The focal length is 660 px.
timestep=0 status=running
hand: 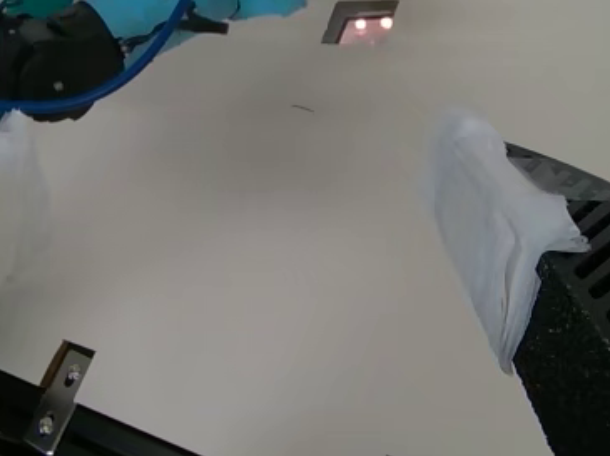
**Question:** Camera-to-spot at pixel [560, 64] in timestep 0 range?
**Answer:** about 484 mm

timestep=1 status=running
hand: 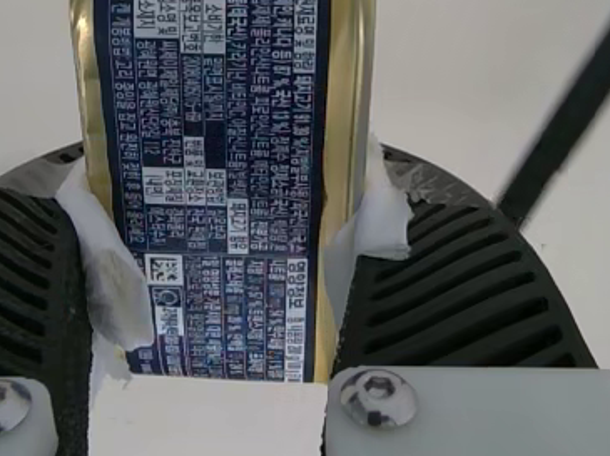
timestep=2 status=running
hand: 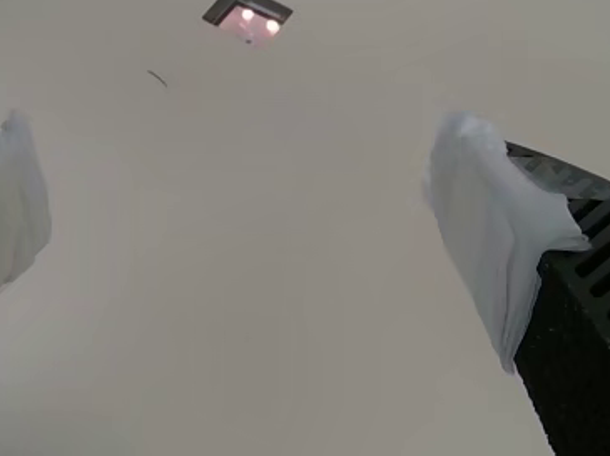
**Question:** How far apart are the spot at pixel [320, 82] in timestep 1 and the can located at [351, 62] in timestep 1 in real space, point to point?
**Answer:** about 5 mm

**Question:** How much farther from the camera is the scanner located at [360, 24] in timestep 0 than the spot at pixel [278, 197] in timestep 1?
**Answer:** 469 mm

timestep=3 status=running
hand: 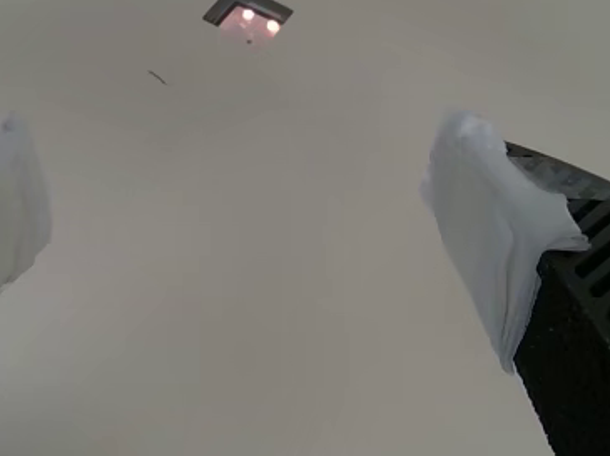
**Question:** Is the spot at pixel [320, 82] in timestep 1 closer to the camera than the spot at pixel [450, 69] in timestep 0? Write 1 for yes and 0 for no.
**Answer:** 1

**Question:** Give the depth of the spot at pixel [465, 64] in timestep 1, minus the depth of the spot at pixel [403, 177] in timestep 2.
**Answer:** -202 mm

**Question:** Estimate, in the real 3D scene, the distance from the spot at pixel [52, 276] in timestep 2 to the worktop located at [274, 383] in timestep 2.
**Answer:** about 168 mm

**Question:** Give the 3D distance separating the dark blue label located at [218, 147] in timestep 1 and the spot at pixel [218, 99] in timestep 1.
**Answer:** about 8 mm

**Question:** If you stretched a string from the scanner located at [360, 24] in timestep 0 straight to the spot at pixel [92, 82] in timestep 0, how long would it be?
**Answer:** about 276 mm

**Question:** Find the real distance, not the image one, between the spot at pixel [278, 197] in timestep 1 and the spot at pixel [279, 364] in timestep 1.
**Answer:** about 33 mm

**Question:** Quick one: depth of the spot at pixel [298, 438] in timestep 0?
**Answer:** about 439 mm

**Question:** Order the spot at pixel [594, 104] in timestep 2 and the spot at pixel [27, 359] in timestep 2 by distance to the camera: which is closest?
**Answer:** the spot at pixel [27, 359] in timestep 2

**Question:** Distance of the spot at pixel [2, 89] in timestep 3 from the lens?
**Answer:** about 499 mm

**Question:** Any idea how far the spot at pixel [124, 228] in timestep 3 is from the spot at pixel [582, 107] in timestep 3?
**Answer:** about 374 mm

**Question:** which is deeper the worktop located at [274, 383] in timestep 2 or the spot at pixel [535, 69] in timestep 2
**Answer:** the spot at pixel [535, 69] in timestep 2

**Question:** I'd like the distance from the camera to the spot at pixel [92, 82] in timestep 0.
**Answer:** about 383 mm

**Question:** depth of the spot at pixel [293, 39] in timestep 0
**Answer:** about 594 mm

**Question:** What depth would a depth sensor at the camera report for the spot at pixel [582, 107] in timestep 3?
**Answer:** about 535 mm

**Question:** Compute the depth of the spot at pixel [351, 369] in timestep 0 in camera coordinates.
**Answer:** about 446 mm

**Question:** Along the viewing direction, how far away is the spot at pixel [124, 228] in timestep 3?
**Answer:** about 466 mm

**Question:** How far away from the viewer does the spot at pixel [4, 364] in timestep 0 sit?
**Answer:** about 555 mm

